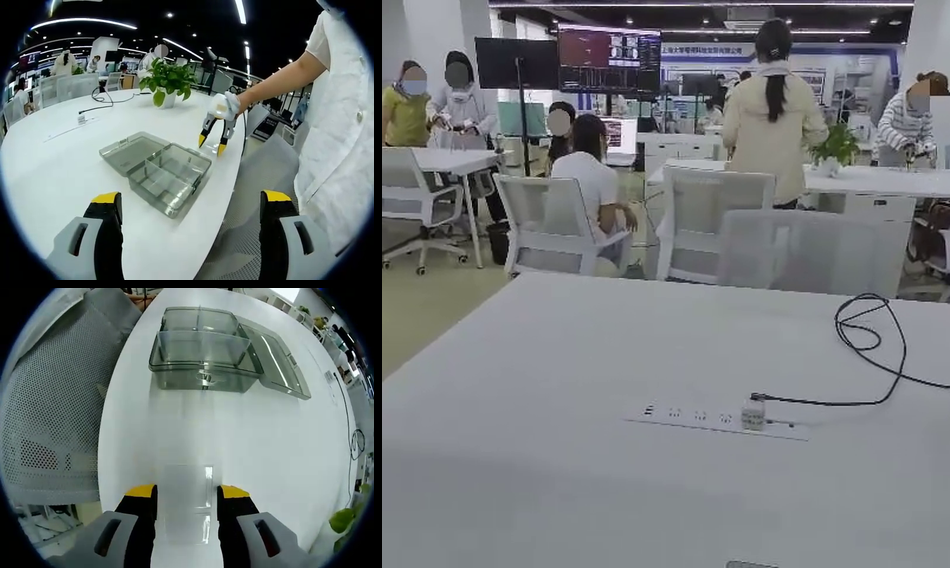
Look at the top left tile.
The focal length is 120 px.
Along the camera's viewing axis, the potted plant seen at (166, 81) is 63.3 cm out.
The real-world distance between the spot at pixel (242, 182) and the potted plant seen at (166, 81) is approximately 61.8 cm.
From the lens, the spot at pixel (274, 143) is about 29.5 cm away.
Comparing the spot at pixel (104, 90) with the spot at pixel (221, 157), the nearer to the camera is the spot at pixel (221, 157).
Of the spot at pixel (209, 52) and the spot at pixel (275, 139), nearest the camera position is the spot at pixel (275, 139).
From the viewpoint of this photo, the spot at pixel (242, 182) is 30.7 cm away.
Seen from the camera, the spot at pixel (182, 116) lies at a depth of 68.4 cm.
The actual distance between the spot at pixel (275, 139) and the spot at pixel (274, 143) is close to 1.6 cm.
